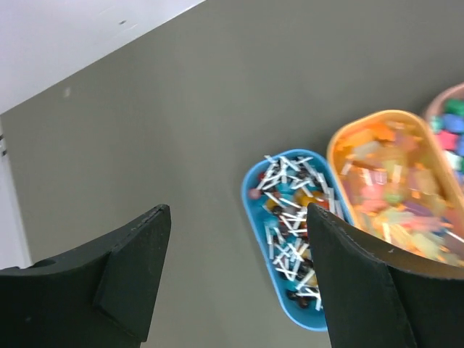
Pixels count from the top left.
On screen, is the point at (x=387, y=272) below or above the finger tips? below
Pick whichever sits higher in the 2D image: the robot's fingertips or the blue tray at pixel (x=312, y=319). the robot's fingertips
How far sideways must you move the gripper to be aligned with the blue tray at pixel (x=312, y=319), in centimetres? right: 8.2
